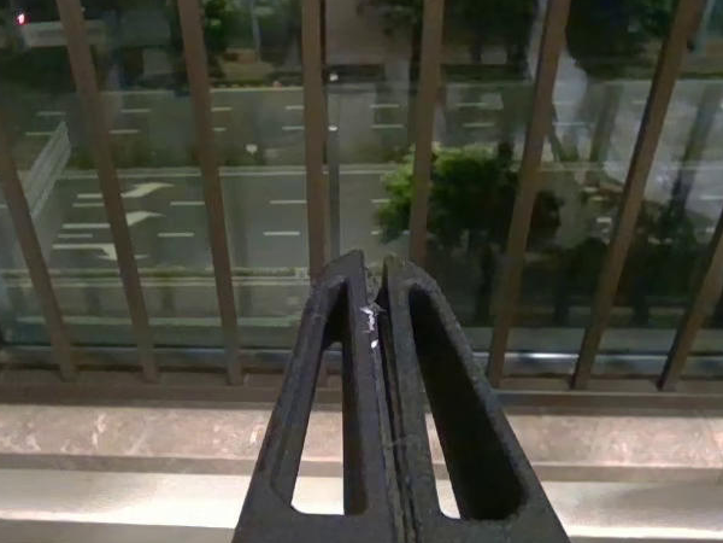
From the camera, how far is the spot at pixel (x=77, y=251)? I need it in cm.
104.8cm
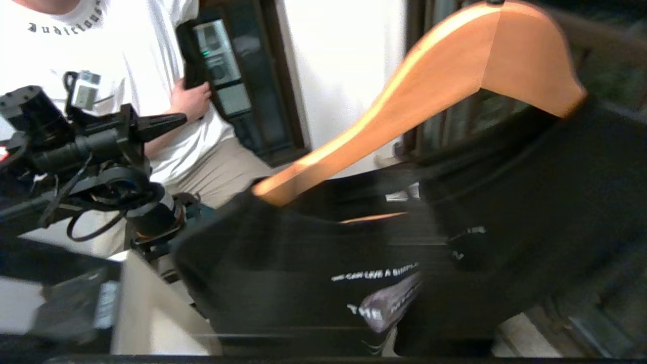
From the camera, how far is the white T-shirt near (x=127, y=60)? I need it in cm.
81.0cm
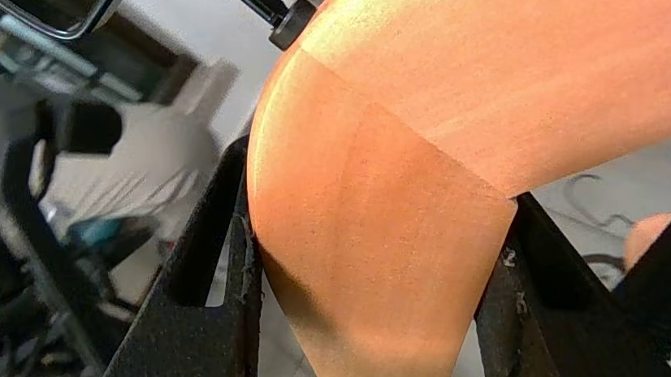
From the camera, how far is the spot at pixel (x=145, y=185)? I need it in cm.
90.5cm
